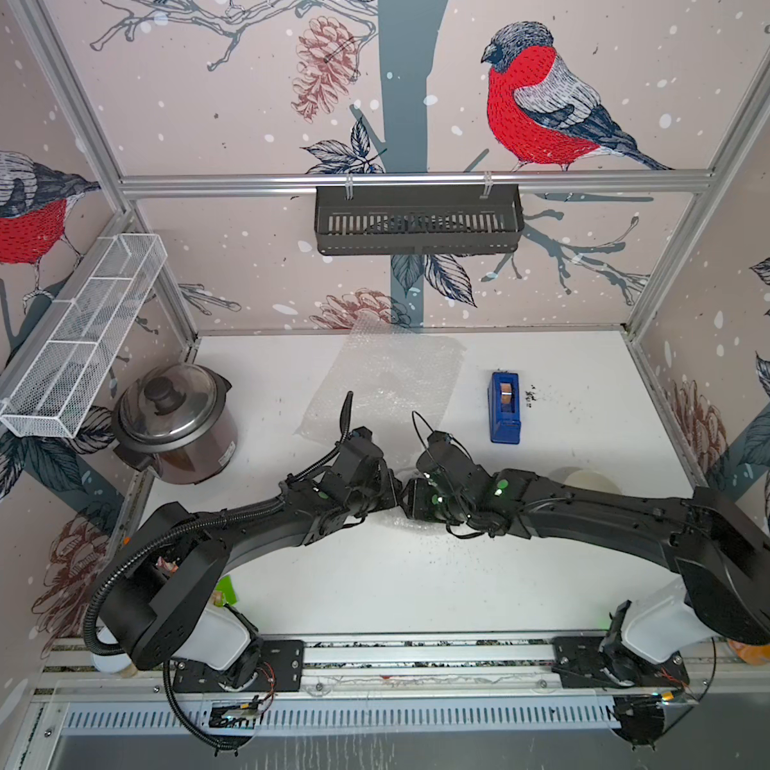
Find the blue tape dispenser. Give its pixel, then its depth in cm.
(503, 389), 102.5 cm
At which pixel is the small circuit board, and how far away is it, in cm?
(240, 715), 71.8 cm
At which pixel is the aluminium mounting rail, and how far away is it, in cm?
(367, 667), 76.1 cm
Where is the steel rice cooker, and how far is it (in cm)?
(177, 418), 85.8 cm
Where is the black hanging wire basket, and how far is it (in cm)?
(365, 223), 108.6 cm
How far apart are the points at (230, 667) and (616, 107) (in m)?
1.126
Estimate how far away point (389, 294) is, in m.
1.207
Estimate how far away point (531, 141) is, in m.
0.918
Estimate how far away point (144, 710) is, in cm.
71.8
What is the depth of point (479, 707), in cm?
71.7
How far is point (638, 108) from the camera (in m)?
0.870
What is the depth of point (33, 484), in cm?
75.2
